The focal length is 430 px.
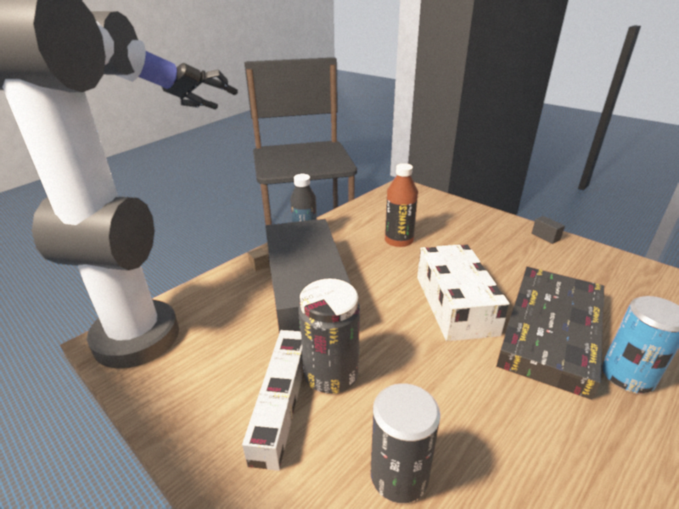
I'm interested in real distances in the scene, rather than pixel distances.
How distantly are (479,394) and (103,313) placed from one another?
0.535 metres

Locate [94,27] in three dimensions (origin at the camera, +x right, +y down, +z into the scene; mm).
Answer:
(-267, -248, 469)

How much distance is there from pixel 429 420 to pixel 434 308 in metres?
0.319

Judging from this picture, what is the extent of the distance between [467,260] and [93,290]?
1.889ft

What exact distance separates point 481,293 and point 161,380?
49.0 centimetres

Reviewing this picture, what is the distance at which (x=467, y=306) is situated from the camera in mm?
635

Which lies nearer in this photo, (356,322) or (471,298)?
(356,322)

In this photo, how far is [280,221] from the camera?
2432mm

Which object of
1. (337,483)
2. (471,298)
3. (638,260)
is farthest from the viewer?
(638,260)

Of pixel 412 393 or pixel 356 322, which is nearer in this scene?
pixel 412 393

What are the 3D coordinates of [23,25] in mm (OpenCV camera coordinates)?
(-292, -211, 396)

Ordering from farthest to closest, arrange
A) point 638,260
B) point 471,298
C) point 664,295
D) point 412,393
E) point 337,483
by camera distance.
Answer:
point 638,260
point 664,295
point 471,298
point 337,483
point 412,393

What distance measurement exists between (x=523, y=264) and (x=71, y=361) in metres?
0.801

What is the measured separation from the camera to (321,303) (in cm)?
52.6

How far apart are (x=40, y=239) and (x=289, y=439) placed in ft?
1.304

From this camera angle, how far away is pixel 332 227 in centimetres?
97.5

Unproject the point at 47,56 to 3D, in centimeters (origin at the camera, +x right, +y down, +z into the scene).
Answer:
(-28.0, -19.0, 41.3)

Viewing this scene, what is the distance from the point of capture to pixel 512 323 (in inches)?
25.57

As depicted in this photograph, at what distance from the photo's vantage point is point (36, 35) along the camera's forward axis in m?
0.398

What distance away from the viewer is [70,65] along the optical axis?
440 mm

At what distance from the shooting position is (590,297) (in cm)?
69.9

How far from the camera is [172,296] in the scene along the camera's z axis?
0.773 m
